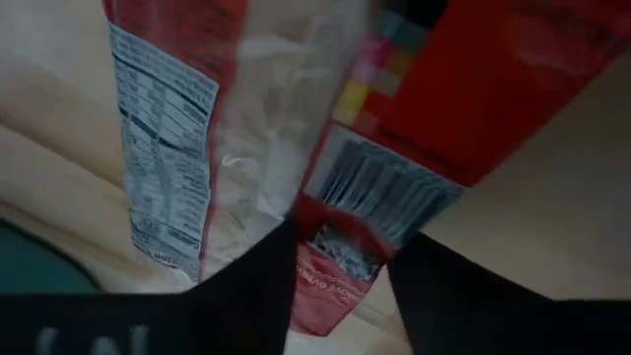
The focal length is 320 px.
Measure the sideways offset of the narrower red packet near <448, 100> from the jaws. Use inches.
0.7 in to the right, roughly.
